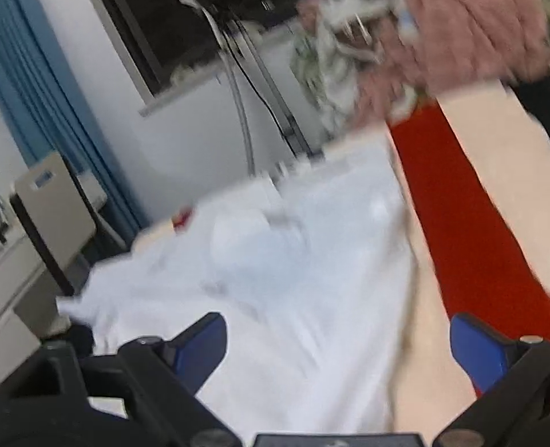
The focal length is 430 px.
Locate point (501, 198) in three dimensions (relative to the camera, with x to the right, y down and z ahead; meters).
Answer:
(0.245, -0.027, 0.416)

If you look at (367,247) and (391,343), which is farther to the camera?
(367,247)

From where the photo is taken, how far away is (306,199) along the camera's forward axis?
0.531 m

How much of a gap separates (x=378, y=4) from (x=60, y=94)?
1.572 metres

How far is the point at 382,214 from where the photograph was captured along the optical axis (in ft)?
1.478

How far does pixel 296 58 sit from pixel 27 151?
4.886 ft

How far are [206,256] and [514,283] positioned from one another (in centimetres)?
39.4

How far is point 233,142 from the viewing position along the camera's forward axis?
1.926 meters

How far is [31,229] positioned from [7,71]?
107.6 cm

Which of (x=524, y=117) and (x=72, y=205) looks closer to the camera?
(x=524, y=117)

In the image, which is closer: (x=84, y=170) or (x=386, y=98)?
(x=386, y=98)

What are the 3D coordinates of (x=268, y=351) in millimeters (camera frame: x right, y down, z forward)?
(-8, 115, 370)

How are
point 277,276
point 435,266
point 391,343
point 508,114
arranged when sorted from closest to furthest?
1. point 391,343
2. point 435,266
3. point 277,276
4. point 508,114

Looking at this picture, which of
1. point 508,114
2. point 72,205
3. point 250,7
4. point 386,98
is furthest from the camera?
point 250,7

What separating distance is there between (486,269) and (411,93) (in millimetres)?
951

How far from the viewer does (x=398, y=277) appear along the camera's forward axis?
37.4 centimetres

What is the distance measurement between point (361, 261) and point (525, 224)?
169mm

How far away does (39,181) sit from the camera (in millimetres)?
1384

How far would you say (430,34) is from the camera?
38.62 inches

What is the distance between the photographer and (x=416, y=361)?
299 mm

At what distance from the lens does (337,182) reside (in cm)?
53.0

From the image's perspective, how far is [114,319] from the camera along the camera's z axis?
1.823ft

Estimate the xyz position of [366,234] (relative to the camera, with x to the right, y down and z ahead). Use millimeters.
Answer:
(95, 12, 435)
